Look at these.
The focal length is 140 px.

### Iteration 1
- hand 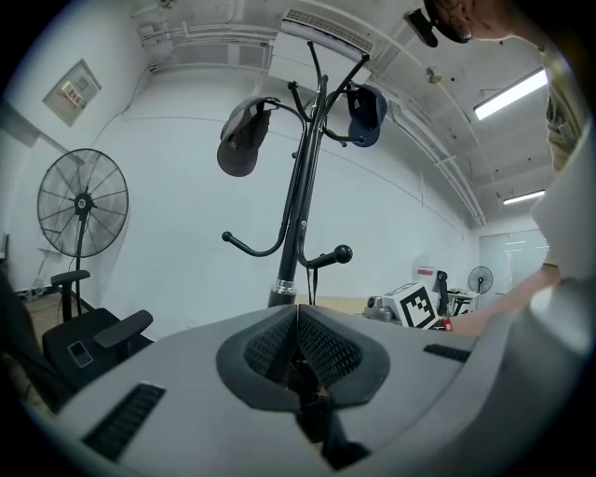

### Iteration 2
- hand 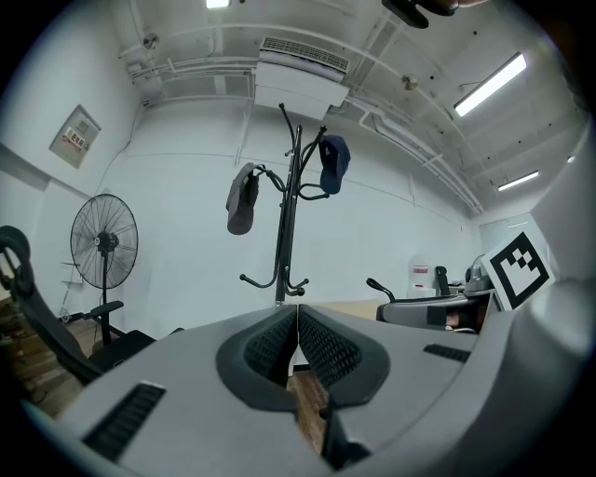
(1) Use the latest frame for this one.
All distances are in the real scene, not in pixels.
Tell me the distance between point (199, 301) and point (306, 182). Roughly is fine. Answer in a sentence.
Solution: I get 165 cm.
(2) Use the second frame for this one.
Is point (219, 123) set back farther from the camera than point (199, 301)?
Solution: yes
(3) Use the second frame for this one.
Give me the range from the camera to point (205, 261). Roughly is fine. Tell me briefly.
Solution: Estimated at 114 cm.
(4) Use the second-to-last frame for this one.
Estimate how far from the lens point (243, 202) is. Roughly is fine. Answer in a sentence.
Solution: The depth is 108 cm.
